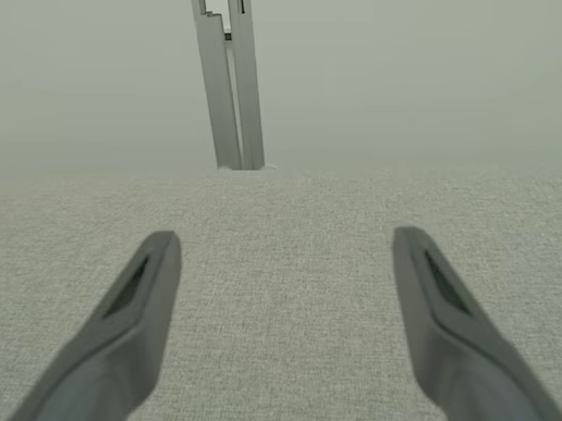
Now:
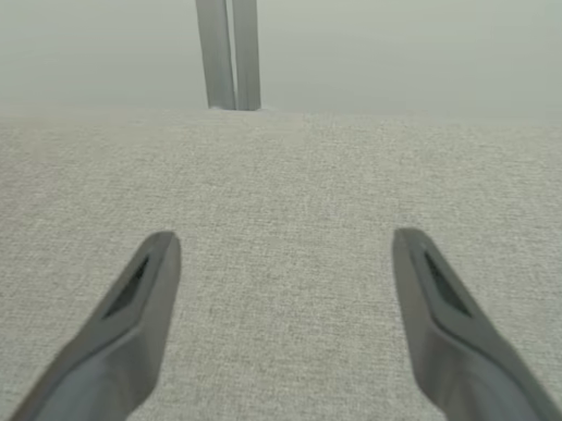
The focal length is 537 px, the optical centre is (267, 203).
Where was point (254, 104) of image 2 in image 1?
[258, 164]
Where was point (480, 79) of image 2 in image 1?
[458, 131]
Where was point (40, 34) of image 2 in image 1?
[65, 111]
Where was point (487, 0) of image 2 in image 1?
[457, 63]
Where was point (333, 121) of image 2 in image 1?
[329, 174]
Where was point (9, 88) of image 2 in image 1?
[36, 160]
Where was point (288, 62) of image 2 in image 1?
[286, 125]
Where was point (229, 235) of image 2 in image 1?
[251, 269]
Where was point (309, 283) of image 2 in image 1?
[318, 301]
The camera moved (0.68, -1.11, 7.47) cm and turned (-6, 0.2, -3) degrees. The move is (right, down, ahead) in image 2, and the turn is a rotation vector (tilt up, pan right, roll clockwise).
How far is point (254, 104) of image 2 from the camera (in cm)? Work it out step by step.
Match in image 1: (258, 164)
Lens distortion: small
Corrected for the turn = (258, 164) rotated by (6, -0.2, 3) degrees = (260, 106)
Disparity in x = 260 - 254 = 6 px, too small to triangulate
Depth ~ 75.4 cm
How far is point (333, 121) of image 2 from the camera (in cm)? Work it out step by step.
Match in image 1: (329, 174)
Lens distortion: small
Corrected for the turn = (329, 174) rotated by (6, -0.2, 3) degrees = (331, 120)
Disparity in x = 331 - 333 = -2 px, too small to triangulate
Depth ~ 41.9 cm
